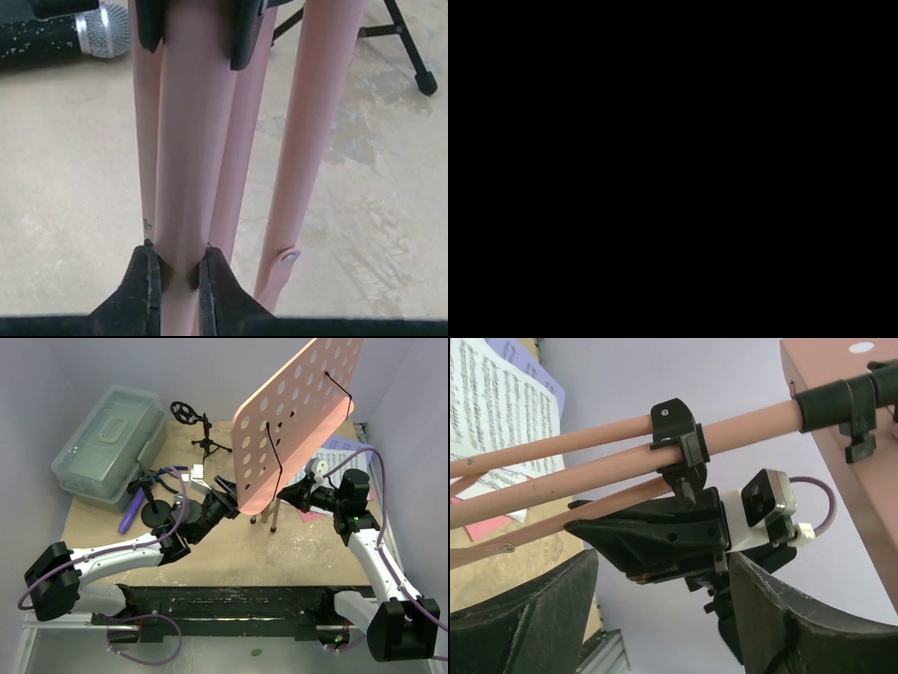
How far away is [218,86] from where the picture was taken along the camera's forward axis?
89 mm

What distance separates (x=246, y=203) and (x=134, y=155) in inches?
3.88

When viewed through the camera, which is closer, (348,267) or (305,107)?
(305,107)

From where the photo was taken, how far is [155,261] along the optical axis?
127 mm

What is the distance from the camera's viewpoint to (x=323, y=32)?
0.396ft

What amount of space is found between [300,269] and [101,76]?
24.3cm

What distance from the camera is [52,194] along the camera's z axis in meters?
0.407

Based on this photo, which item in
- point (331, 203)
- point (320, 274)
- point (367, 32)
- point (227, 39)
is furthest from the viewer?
point (367, 32)

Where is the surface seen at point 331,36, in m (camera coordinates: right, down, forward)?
(0.024, -0.030, 0.121)

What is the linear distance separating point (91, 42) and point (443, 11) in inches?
14.57

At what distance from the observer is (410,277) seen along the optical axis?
1.295ft

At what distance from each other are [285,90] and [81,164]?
7.60 inches

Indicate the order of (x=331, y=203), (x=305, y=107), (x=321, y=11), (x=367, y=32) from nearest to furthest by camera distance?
(x=321, y=11)
(x=305, y=107)
(x=331, y=203)
(x=367, y=32)

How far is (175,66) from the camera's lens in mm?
84

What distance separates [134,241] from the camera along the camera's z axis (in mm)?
392

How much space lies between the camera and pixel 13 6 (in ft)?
1.628

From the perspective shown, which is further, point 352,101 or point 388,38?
point 388,38

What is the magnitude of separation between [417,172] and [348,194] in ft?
0.214

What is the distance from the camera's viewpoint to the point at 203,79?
8.6 cm

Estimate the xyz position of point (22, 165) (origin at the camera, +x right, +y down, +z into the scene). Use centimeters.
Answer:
(-16.2, -0.2, 42.0)

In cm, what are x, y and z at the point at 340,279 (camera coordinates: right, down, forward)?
(8.1, 7.8, 38.9)

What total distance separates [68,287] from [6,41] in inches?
8.81

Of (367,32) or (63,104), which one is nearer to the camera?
(63,104)
